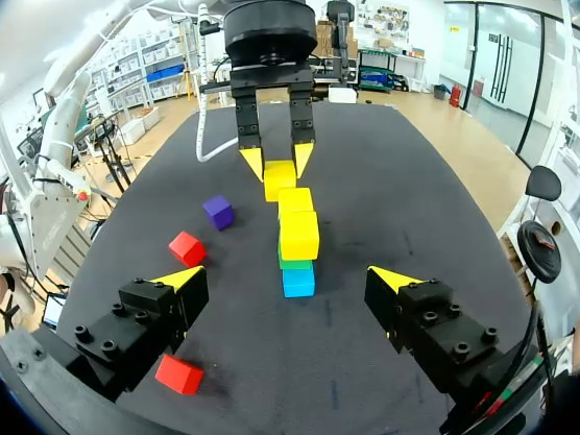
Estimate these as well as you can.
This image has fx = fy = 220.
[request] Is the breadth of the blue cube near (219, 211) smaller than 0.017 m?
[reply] No.
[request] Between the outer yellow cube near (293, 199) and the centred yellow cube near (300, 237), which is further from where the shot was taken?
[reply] outer yellow cube
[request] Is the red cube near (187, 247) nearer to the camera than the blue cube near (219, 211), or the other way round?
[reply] red cube
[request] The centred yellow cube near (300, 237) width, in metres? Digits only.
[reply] 0.030
